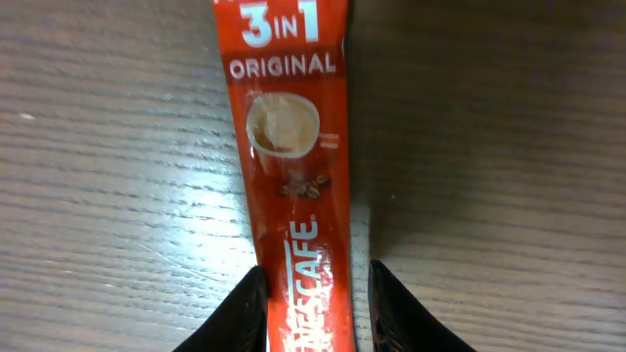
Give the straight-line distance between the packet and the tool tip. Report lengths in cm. Close to 7.1 centimeters.
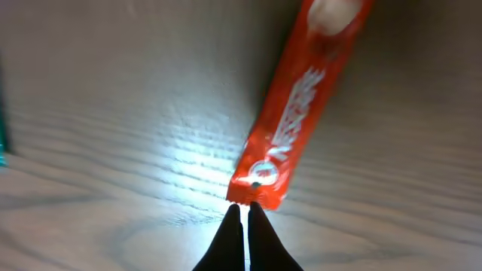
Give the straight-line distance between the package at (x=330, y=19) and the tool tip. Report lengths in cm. Close to 9.6 centimeters.
